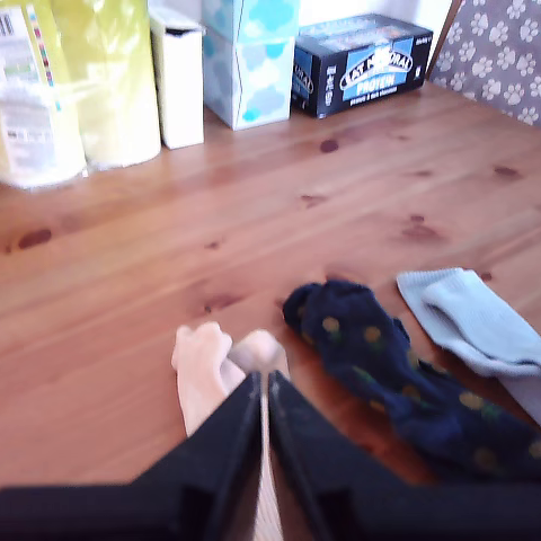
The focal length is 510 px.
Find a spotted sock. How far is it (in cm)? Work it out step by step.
Pixel: (387, 373)
Edges: (295, 290), (515, 478)
Size in the image = sqrt((515 - 295)^2 + (478 - 290)^2) = 289 px
True size: about 21.3 cm
Distance from the camera = focal length * true size / size in the image = 510 * 21.3 / 289 = 37.6 cm
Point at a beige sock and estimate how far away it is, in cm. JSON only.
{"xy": [207, 361], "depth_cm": 36.6}
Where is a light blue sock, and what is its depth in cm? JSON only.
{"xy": [499, 339], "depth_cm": 43.0}
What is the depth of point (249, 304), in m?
0.476
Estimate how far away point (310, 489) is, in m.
0.080
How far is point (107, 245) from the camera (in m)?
0.543
